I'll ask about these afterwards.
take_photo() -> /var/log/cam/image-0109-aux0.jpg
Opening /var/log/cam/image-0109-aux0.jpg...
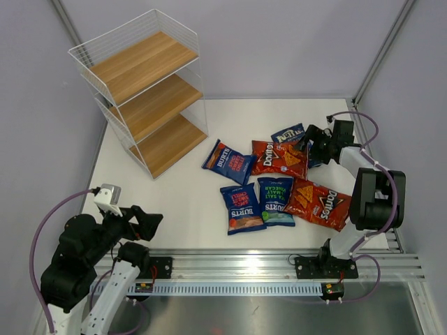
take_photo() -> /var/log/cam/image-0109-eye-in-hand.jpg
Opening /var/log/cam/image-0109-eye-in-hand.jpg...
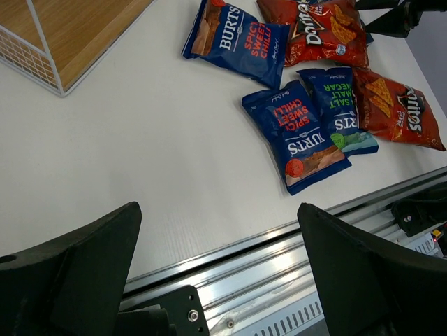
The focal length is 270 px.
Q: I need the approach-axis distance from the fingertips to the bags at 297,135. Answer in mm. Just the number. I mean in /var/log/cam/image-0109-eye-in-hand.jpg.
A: 262
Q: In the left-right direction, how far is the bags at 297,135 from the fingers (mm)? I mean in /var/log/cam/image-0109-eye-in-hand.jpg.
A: 123 to the right
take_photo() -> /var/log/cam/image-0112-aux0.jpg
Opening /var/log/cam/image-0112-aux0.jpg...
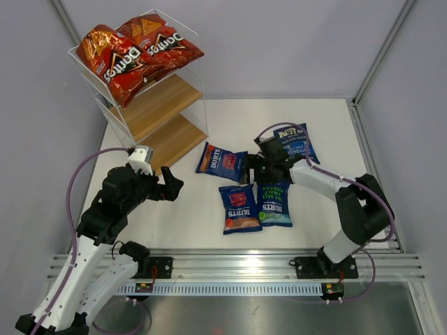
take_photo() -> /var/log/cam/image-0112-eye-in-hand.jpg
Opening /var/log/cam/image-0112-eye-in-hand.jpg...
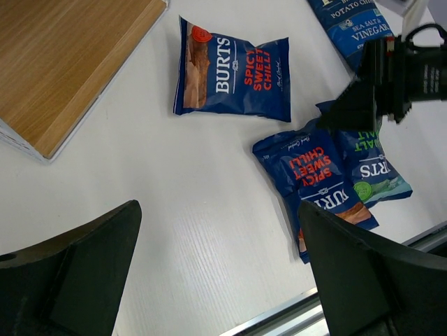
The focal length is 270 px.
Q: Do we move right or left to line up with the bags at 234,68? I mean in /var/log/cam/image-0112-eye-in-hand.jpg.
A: right
